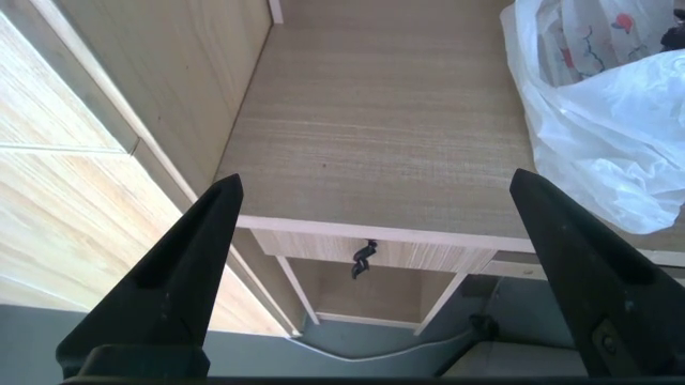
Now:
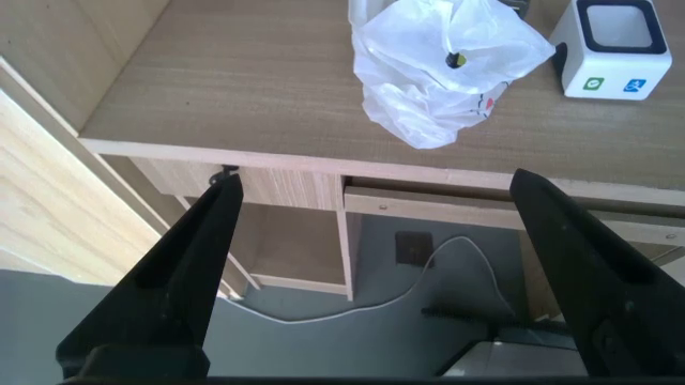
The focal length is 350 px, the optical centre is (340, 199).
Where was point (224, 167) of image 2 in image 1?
[369, 241]
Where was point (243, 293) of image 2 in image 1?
[302, 329]
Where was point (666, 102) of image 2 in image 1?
out of view
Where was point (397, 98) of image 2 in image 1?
[614, 177]
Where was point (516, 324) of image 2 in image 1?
hidden
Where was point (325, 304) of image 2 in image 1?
[390, 339]
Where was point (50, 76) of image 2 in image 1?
[186, 147]
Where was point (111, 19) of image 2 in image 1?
[229, 67]
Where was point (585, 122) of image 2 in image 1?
out of view
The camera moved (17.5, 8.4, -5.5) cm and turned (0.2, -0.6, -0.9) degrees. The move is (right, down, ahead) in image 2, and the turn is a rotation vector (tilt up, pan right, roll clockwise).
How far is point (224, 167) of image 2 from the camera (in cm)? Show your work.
In image 1: (369, 241)
Lens distortion: small
Corrected for the turn = (369, 241) rotated by (-0.2, 0.6, 0.9) degrees = (372, 243)
Shift in x = 372 − 224 = 148 px
Pixels from centre = 372 − 340 = 32 px
Depth = (focal length × move right − pixels from centre × move ahead) ÷ shift = (350 × 17.5 − 32 × (-5.5)) ÷ 148 = (6125 − (-176)) ÷ 148 = 6301 ÷ 148 = 42.6 cm
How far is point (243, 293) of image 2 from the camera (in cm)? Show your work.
In image 1: (302, 329)
Lens distortion: small
Corrected for the turn = (302, 329) rotated by (-0.2, 0.6, 0.9) degrees = (304, 330)
Shift in x = 304 − 243 = 61 px
Pixels from centre = 304 − 340 = -36 px
Depth = (focal length × move right − pixels from centre × move ahead) ÷ shift = (350 × 17.5 − (-36) × (-5.5)) ÷ 61 = (6125 − 198) ÷ 61 = 5927 ÷ 61 = 97.2 cm
